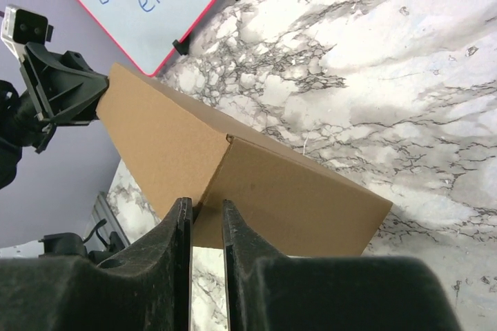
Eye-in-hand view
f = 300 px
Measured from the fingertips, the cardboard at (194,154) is 1 inch away.
